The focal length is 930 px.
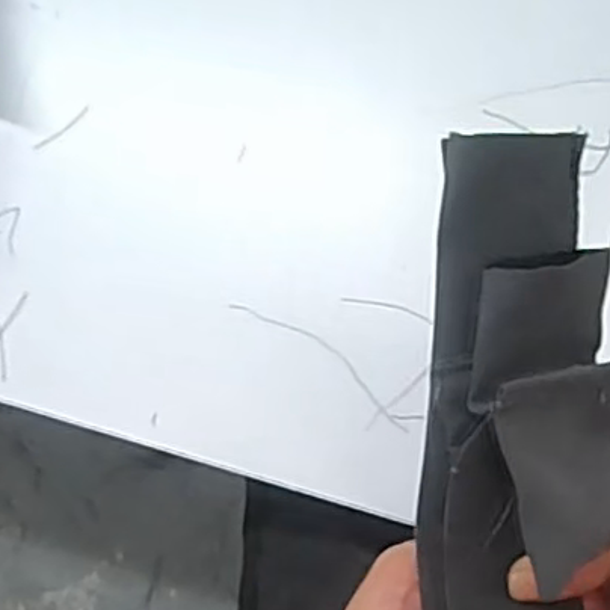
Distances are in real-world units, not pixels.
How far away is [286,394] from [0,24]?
0.630 ft

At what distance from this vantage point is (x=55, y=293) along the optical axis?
0.399 m

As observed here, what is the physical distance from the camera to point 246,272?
1.250ft

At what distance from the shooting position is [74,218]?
401mm

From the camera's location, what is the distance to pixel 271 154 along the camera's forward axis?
1.266 ft

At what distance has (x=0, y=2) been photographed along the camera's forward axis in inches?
16.48

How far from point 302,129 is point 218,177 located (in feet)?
0.127

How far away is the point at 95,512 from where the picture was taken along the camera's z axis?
1.210 m

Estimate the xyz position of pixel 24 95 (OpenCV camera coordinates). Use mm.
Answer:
(-111, -83, 414)

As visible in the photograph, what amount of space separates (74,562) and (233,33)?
38.09 inches

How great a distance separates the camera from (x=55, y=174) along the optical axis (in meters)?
0.406

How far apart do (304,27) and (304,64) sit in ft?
0.049

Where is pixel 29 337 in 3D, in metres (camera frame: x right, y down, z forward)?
(-0.110, 0.015, 0.398)

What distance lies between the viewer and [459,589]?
0.230m

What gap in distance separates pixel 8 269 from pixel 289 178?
12.1 centimetres

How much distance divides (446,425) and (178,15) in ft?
0.816

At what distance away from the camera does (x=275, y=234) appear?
0.380 m

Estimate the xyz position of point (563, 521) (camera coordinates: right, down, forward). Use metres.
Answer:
(0.062, 0.052, 0.213)
